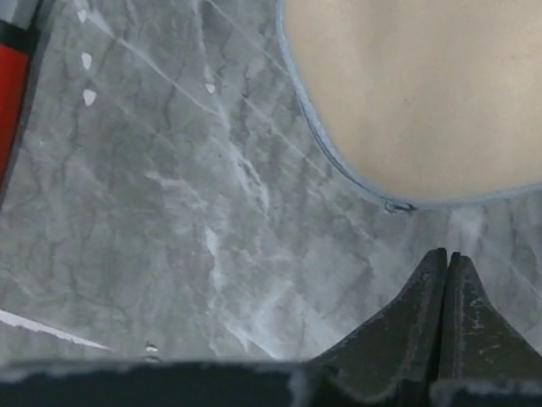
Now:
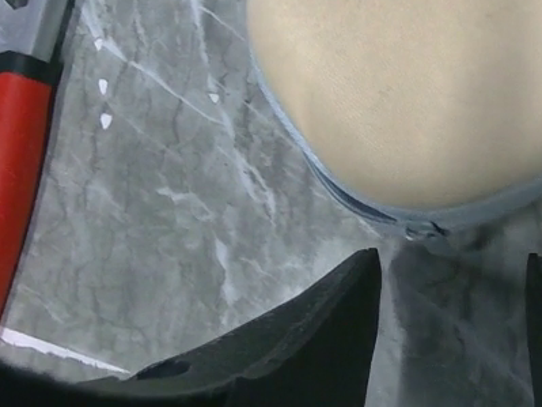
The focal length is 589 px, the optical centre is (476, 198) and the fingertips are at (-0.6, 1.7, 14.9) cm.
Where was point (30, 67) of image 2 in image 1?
[8, 35]
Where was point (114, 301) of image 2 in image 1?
[94, 279]
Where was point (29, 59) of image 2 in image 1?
[8, 26]
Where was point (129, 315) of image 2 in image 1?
[110, 293]
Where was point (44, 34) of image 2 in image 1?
[24, 1]
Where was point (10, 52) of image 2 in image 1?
out of view
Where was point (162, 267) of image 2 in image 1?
[147, 249]
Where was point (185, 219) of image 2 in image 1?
[174, 205]
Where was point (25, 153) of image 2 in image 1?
[0, 124]
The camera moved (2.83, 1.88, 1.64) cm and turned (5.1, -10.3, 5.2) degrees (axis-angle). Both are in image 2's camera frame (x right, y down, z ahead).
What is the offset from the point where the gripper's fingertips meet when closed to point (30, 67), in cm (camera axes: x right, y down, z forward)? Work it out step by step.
In image 1: (8, 35)
Lens distortion: small
Without the rotation = (8, 35) rotated by (-5.1, 10.3, -5.2) degrees = (158, 138)
Disparity in x = 158 - 30 = 128 px
Pixels from centre = 158 - 476 = -318 px
Depth = (focal length · move right - pixels from centre · move ahead) / disparity = (589 · 2.83 - (-318) · 1.64) / 128 = (1666.87 - (-521.52)) / 128 = 2188.39 / 128 = 17.1 cm
Right of the camera ≈ -13.2 cm
Down from the camera ≈ -3.9 cm
From the fingertips = (right, down, depth) - fingertips = (-13.2, -3.9, 17.1) - (-0.6, 1.7, 14.9) = (-12.6, -5.6, 2.2) cm
Between the fingers? no
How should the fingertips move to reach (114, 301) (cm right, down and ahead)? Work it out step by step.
In image 1: (94, 279)
Lens distortion: small
Without the rotation = (94, 279) rotated by (-5.1, 10.3, -5.2) degrees = (235, 351)
Disparity in x = 235 - 114 = 121 px
Pixels from centre = 235 - 476 = -241 px
Depth = (focal length · move right - pixels from centre · move ahead) / disparity = (589 · 2.83 - (-241) · 1.64) / 121 = (1666.87 - (-395.24)) / 121 = 2062.11 / 121 = 17.0 cm
Right of the camera ≈ -10.6 cm
Down from the camera ≈ 3.0 cm
From the fingertips = (right, down, depth) - fingertips = (-10.6, 3.0, 17.0) - (-0.6, 1.7, 14.9) = (-10.0, 1.3, 2.1) cm
Between the fingers? no
